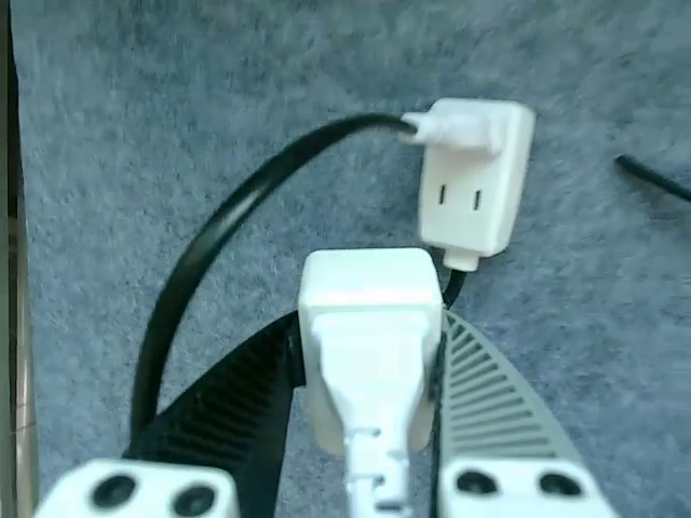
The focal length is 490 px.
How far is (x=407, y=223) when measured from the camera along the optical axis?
0.201 meters

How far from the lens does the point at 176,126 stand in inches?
9.55

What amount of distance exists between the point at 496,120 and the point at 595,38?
48 mm

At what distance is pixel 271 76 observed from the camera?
0.219 meters

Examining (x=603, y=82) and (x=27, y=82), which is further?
(x=27, y=82)

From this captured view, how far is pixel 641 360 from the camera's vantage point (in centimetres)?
17.2

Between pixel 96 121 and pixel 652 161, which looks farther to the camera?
pixel 96 121

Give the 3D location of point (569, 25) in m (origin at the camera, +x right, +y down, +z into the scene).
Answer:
(0.078, -0.083, 0.170)

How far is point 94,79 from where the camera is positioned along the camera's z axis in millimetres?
261

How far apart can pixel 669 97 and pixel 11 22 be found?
0.337 meters

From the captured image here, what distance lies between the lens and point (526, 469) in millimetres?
78

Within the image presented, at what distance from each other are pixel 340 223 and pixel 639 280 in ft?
0.378

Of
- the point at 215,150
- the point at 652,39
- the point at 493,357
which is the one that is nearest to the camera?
the point at 493,357

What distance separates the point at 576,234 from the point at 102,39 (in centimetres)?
25.0

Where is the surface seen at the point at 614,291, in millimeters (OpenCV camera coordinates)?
(95, 10, 173)

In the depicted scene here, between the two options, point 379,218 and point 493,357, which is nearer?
point 493,357

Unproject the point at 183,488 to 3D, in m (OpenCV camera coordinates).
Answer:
(-0.025, 0.034, 0.075)

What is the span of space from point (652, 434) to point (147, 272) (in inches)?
9.31

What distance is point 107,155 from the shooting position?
26.3cm

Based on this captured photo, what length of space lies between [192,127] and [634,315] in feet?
0.676

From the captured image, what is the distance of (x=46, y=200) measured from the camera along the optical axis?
28.4 cm

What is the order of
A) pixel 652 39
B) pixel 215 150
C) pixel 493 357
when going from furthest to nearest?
pixel 215 150, pixel 652 39, pixel 493 357

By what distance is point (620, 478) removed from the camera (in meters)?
0.178
